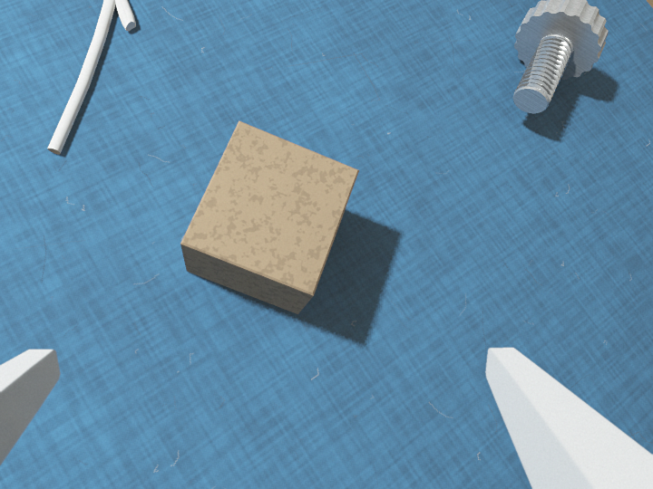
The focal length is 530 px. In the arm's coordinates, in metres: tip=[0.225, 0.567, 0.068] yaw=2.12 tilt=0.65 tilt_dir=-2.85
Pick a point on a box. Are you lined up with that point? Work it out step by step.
Box: pixel (268, 218)
Going straight down, the gripper lands at: (240, 390)
Offset right in the image ≈ 0.007 m
Offset up in the image ≈ 0.067 m
Image right, in the arm's axes = (cos(yaw), sin(yaw)) = (cos(2.12), sin(2.12)) = (-0.522, 0.853)
Image up, in the arm's axes = (-sin(yaw), cos(yaw)) = (-0.853, -0.522)
Move = offset right * image right + offset up * image up = 0.007 * (-0.522, 0.853) + 0.067 * (-0.853, -0.522) = (-0.061, -0.029) m
Target = tip + move = (0.225, 0.567) + (-0.061, -0.029) = (0.164, 0.538) m
Length of the move = sqrt((-0.061)^2 + (-0.029)^2) = 0.068 m
Lined up (within 0.02 m)? 0.068 >= 0.02, so no
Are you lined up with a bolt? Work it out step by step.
Bolt: pixel (556, 47)
Going straight down, the gripper lands at: (240, 390)
Offset right in the image ≈ 0.163 m
Offset up in the image ≈ 0.182 m
Image right, in the arm's axes = (cos(yaw), sin(yaw)) = (cos(2.12), sin(2.12)) = (-0.522, 0.853)
Image up, in the arm's axes = (-sin(yaw), cos(yaw)) = (-0.853, -0.522)
Move = offset right * image right + offset up * image up = 0.163 * (-0.522, 0.853) + 0.182 * (-0.853, -0.522) = (-0.240, 0.044) m
Target = tip + move = (0.225, 0.567) + (-0.240, 0.044) = (-0.015, 0.611) m
Length of the move = sqrt((-0.240)^2 + 0.044^2) = 0.244 m
Lined up (within 0.02 m)? 0.244 >= 0.02, so no
